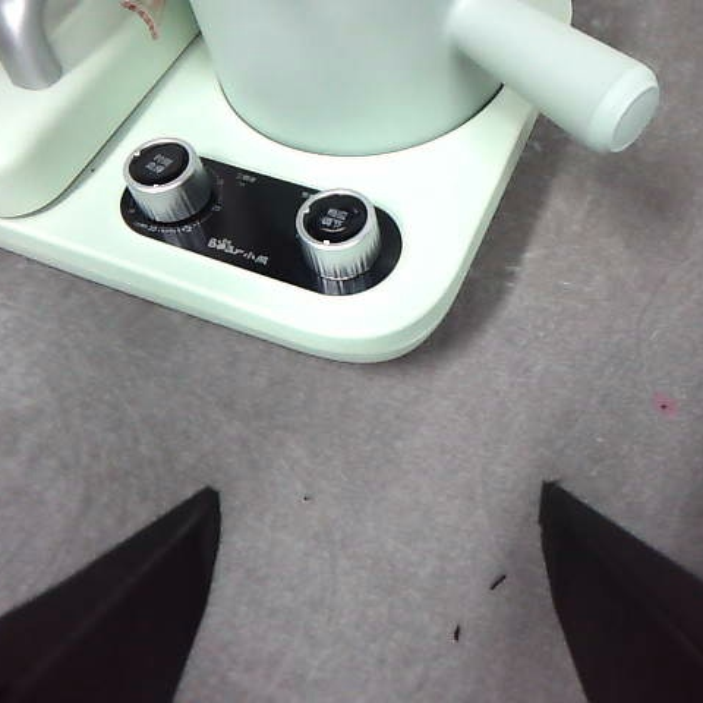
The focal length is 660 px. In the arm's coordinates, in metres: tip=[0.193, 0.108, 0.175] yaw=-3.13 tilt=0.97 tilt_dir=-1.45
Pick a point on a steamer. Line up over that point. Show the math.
Steamer: at (337, 75)
Spot straight below the gripper: (438, 653)
Offset right in the picture ≈ -0.025 m
Offset up in the picture ≈ 0.199 m
Picture right, in the arm's axes = (cos(yaw), sin(yaw)) = (cos(-3.13), sin(-3.13)) = (-1.000, -0.012)
Picture up, in the arm's axes = (-sin(yaw), cos(yaw)) = (0.012, -1.000)
Move = offset right * picture right + offset up * picture up = -0.025 * (-1.000, -0.012) + 0.199 * (0.012, -1.000) = (0.027, -0.199) m
Goal = tip + move = (0.193, 0.108) + (0.027, -0.199) = (0.220, -0.091) m
Distance to move = sqrt(0.027^2 + (-0.199)^2) = 0.201 m
Lined up before the move (within 0.02 m)? 0.201 >= 0.02, so no
